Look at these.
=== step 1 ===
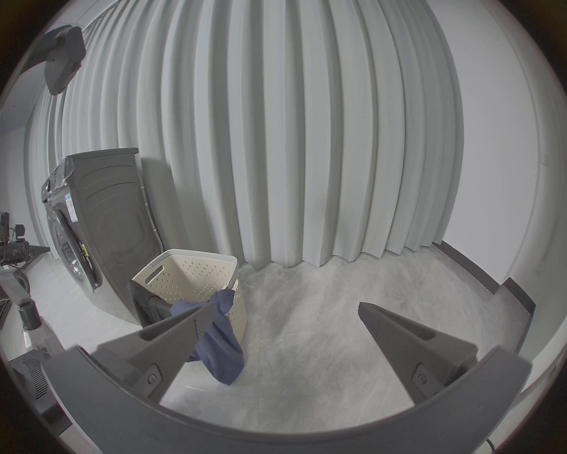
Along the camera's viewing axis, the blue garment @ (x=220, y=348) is 33.7 centimetres out.
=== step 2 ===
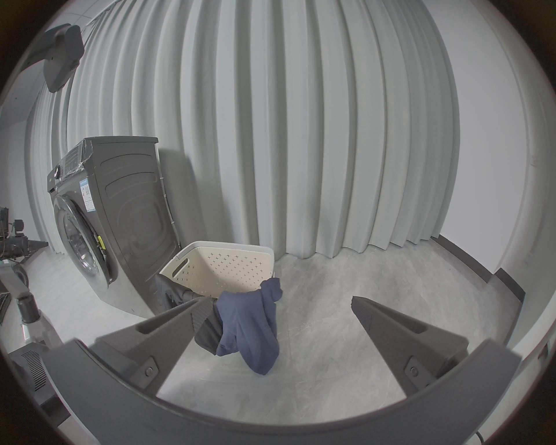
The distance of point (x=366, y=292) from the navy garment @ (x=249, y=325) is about 69.7 centimetres.
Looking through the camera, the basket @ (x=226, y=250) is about 59.6 centimetres away.
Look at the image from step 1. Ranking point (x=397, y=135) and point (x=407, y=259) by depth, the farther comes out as point (x=407, y=259).
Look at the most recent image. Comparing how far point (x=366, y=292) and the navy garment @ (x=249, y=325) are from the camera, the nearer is the navy garment @ (x=249, y=325).
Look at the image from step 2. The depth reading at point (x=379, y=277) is 80.4 centimetres.
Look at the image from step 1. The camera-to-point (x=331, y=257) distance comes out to 108.1 centimetres.
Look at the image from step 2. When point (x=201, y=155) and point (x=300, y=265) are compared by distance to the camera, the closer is point (x=201, y=155).
